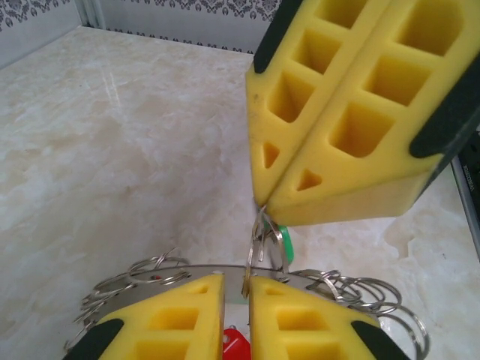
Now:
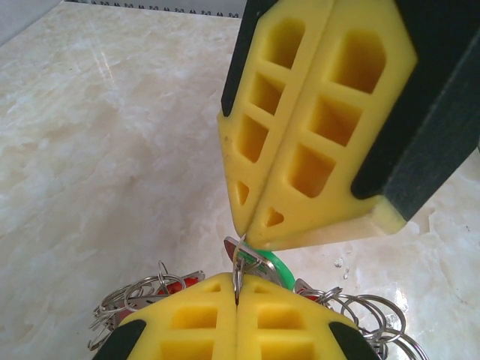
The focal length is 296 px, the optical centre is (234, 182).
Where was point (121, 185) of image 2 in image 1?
[116, 194]
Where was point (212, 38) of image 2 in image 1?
[215, 68]
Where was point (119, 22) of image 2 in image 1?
[130, 48]
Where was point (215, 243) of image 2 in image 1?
[203, 253]
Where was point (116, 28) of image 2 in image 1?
[127, 52]
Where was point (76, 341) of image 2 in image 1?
[56, 340]
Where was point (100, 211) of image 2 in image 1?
[94, 216]
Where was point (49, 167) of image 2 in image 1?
[50, 173]
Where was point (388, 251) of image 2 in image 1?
[368, 272]
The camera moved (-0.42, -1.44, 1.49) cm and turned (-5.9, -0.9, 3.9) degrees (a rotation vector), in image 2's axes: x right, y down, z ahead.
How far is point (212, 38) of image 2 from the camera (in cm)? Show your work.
Same point in image 1: (215, 68)
Lens distortion: small
With the camera's turn undone = (215, 68) rotated by (5.9, 0.9, -3.9) degrees = (210, 33)
Shift in y = 33 - 38 = -5 px, too small to triangulate
Depth ≈ 48.5 cm
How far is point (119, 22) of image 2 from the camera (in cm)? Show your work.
Same point in image 1: (130, 48)
Lens distortion: small
With the camera's turn undone = (130, 48) rotated by (5.9, 0.9, -3.9) degrees = (120, 18)
Shift in y = 18 - 22 = -4 px, too small to triangulate
Depth ≈ 52.8 cm
